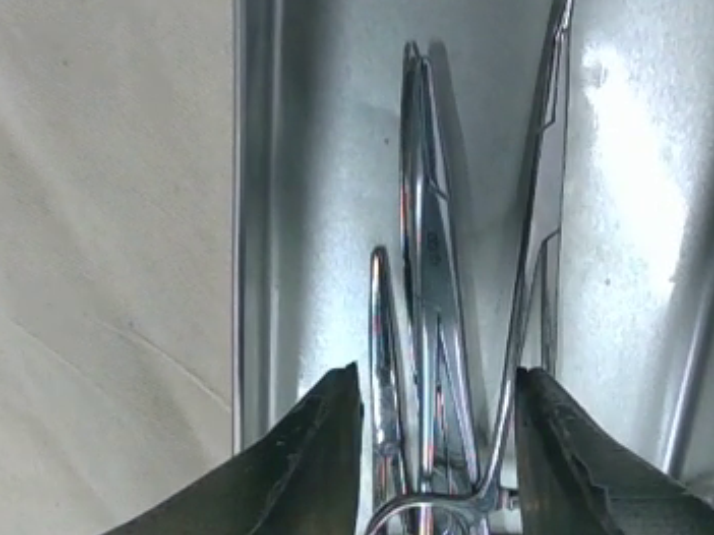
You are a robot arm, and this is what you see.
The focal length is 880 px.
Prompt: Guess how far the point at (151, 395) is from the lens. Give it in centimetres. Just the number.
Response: 18.8

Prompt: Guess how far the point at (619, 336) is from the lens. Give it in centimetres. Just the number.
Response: 17.1

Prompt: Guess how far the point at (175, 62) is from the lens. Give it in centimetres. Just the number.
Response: 16.1

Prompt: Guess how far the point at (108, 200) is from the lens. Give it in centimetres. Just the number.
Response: 17.2

